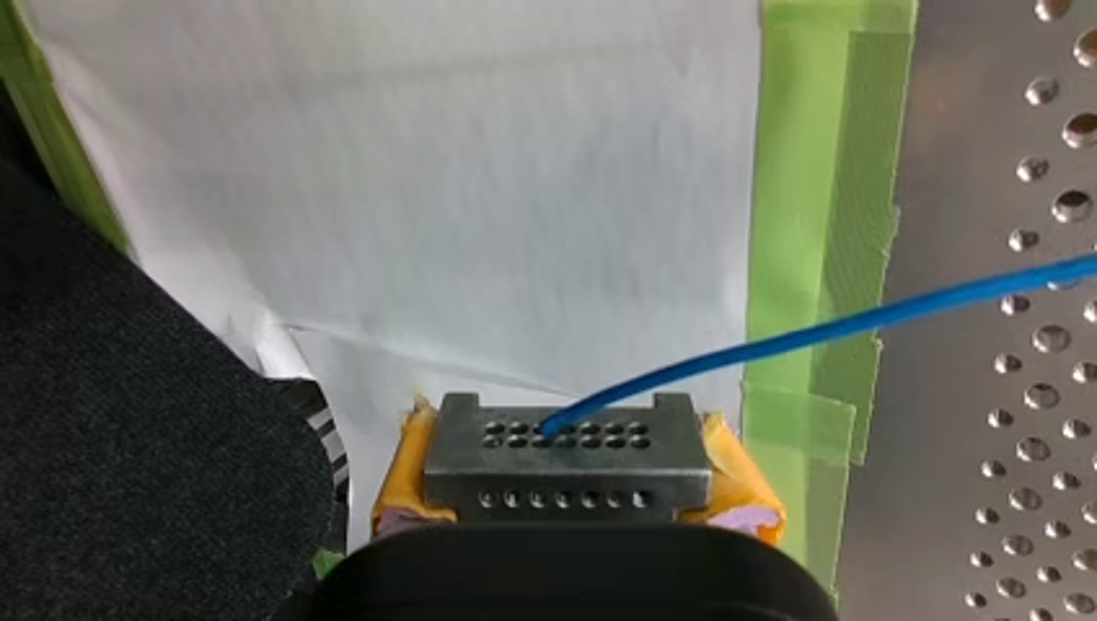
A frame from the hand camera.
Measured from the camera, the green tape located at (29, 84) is 16.4 inches away.
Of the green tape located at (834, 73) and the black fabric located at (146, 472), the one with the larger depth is the black fabric.
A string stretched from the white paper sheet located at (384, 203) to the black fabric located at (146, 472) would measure 8.2 inches.
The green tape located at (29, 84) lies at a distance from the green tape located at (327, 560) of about 13.2 inches.
